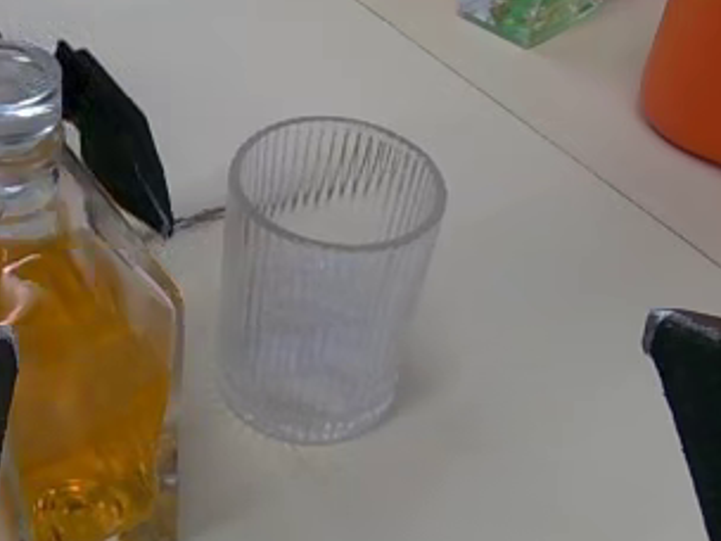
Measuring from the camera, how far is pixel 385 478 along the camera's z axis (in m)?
0.33

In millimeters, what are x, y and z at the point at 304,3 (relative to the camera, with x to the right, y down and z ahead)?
(-35, -163, 566)

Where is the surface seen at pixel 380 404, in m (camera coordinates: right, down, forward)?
(0.006, 0.048, 0.337)

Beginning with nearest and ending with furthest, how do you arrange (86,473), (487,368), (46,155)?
(46,155)
(86,473)
(487,368)

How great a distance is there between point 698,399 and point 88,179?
0.16m

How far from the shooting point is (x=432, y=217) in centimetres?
28.4

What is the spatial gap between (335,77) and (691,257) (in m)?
0.20

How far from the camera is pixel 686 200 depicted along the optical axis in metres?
0.47

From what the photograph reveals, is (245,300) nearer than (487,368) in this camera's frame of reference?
Yes

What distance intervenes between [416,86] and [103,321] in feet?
1.10

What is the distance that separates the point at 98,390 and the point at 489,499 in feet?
0.52

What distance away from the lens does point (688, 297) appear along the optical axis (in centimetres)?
42.0

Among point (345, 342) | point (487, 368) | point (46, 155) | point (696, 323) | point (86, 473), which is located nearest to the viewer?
point (696, 323)

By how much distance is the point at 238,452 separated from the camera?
12.78 inches

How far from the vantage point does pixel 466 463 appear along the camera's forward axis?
336 millimetres

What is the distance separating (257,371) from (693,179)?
0.28 meters

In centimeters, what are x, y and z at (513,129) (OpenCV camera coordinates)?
(7.8, -7.4, 49.7)

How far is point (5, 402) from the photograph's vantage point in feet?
0.32

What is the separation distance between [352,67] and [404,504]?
27.9 centimetres

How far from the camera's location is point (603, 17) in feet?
1.99

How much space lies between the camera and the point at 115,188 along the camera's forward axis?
11.23 inches

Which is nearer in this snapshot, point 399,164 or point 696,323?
point 696,323
